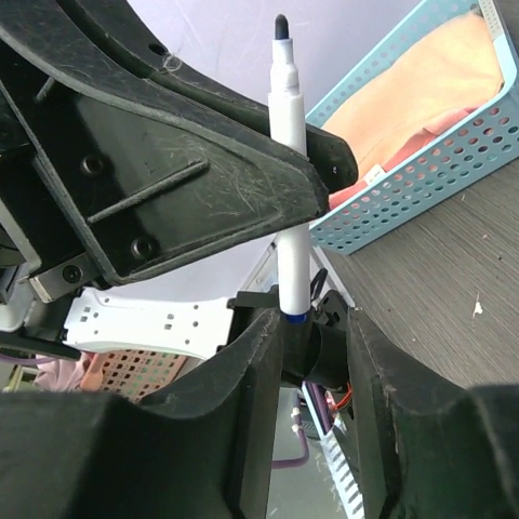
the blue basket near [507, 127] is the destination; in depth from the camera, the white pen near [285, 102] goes farther
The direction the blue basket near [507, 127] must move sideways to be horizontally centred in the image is left.
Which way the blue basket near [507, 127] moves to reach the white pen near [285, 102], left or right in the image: left.
